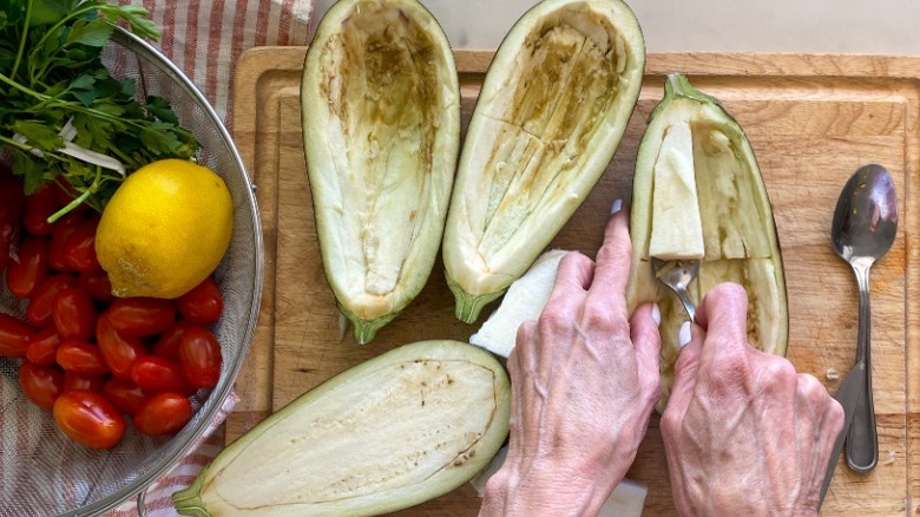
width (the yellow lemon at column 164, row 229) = 6.5cm
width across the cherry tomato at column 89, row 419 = 2.9cm
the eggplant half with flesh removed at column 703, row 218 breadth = 7.7cm
